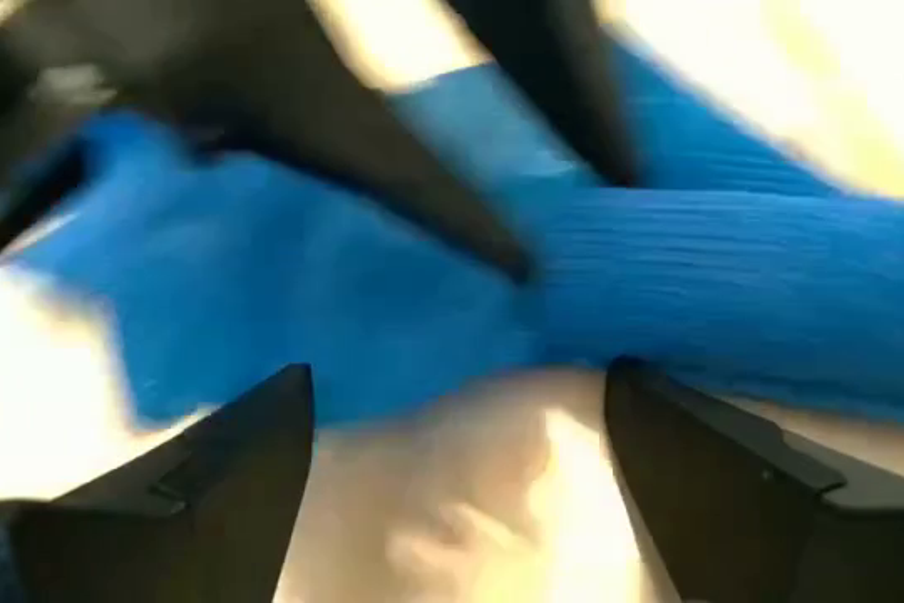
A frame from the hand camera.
[request] Determine the left-right offset of the bandage at column 680, row 293 from the fingertips.
Options: 4cm to the left | 4cm to the right
[reply] 4cm to the right
[request] How far away from the viewer does the bandage at column 680, row 293 sit?
Options: 7cm | 5cm | 9cm
[reply] 9cm
[request] Check the wrist cam and decide if the hand goes up or down to aim at the bandage at column 680, row 293.
Options: up | down
[reply] up
